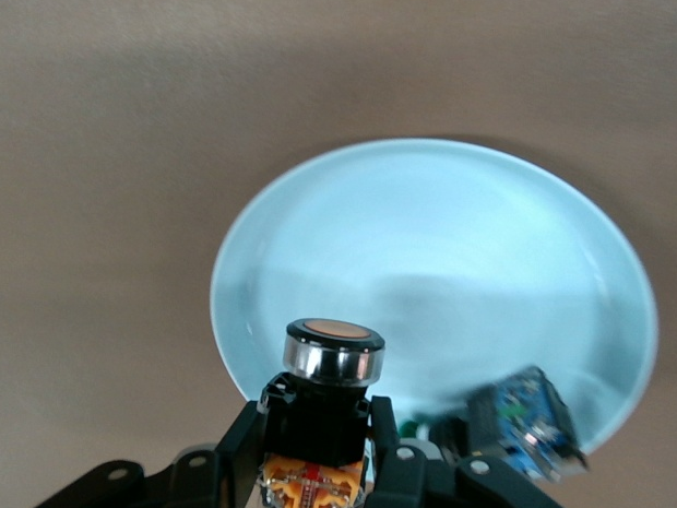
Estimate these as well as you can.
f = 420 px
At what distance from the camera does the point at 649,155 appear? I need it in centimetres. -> 14.7 centimetres
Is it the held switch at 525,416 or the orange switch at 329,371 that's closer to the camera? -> the orange switch
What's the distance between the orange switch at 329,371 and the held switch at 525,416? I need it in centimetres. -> 9.4 centimetres
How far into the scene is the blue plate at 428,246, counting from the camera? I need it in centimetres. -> 17.8 centimetres
